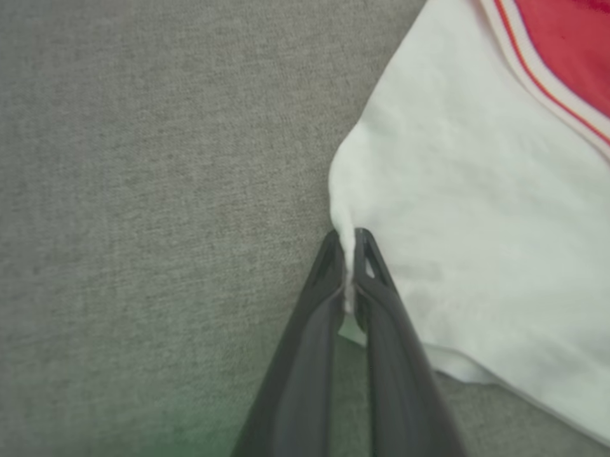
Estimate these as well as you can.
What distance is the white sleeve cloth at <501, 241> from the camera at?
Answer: about 0.093 metres
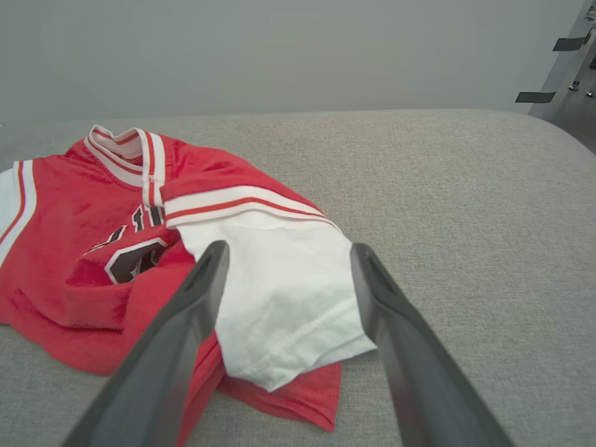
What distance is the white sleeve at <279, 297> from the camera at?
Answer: about 0.140 metres
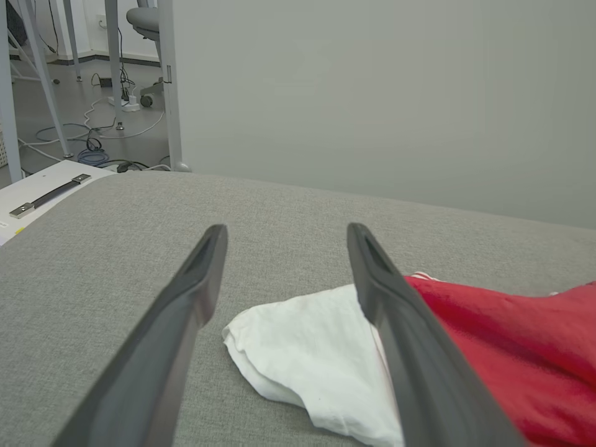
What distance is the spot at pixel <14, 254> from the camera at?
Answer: about 0.272 metres
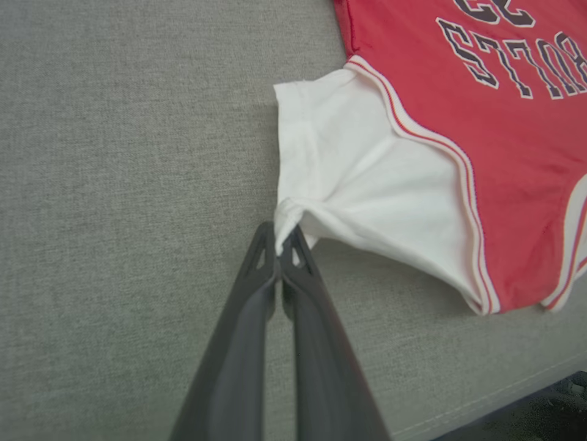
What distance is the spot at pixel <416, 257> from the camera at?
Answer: about 0.145 metres
